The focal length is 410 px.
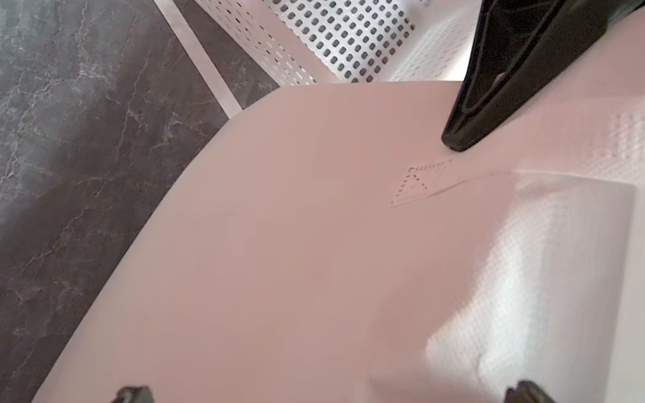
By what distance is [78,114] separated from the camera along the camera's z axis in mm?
306

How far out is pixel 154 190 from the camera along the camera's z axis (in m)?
0.315

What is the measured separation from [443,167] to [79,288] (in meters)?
0.254

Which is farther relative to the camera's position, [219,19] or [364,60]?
[364,60]

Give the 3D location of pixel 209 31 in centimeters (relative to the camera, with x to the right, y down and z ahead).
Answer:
(-10.0, -14.3, 36.0)

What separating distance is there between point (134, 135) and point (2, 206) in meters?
0.093

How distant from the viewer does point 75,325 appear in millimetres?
280

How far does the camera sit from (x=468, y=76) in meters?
0.169

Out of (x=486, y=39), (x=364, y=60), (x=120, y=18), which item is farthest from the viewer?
(x=364, y=60)

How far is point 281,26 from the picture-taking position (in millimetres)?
268

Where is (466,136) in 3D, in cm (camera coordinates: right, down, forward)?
(5.5, -2.4, 15.4)

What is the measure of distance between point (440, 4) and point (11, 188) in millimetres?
418

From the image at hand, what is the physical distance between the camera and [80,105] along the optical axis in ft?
1.009

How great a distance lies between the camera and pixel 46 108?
0.299 metres

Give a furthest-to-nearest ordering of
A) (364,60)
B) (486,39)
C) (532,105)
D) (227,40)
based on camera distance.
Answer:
(364,60), (227,40), (486,39), (532,105)

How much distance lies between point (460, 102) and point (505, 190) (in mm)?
57

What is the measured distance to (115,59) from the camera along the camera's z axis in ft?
1.063

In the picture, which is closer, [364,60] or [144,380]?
[144,380]

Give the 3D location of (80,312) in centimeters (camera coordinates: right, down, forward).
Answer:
(-16.0, 6.8, 28.2)

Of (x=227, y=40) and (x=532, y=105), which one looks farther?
(x=227, y=40)

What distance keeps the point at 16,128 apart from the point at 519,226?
0.324 meters

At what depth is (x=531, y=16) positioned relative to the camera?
0.159m

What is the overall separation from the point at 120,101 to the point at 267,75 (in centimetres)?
12.4
